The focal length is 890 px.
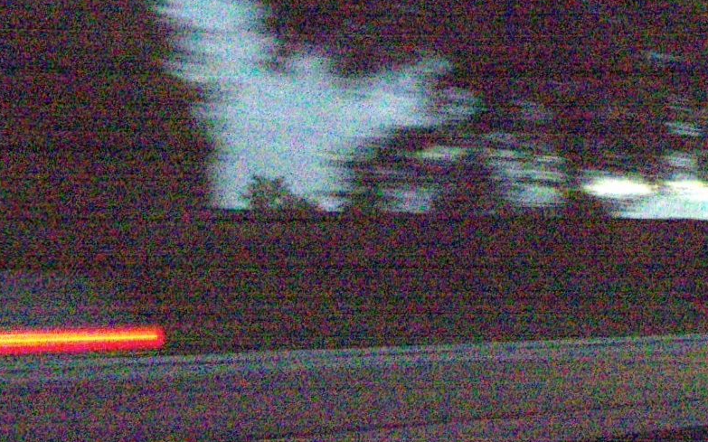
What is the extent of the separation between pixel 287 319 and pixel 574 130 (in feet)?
23.6

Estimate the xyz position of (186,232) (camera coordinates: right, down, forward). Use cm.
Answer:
(-295, 21, 1647)

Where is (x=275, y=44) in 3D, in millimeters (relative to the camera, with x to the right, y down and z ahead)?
(-1838, -4085, 22069)

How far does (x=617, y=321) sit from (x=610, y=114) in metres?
4.58

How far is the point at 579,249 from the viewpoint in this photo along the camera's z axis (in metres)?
20.4

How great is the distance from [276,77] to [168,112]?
22.9 ft

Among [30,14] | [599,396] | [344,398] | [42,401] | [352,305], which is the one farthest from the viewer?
[352,305]

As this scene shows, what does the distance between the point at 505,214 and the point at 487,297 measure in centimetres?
244

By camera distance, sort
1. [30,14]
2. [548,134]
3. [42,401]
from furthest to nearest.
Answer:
1. [548,134]
2. [30,14]
3. [42,401]

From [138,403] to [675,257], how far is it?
60.1 feet

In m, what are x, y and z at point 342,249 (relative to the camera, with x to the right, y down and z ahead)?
(-0.22, 0.60, 19.60)

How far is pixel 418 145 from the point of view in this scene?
61.5ft

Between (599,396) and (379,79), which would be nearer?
(599,396)

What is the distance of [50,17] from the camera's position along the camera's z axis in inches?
583

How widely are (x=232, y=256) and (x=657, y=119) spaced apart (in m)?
9.27

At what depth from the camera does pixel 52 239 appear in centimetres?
1505

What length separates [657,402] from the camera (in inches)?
111

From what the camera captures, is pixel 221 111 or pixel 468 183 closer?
pixel 221 111

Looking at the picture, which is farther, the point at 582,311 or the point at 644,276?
the point at 644,276

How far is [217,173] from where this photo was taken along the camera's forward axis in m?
26.4

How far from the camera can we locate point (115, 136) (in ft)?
50.0

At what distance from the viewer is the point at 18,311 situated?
7.66m

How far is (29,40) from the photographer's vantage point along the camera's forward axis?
1488 cm
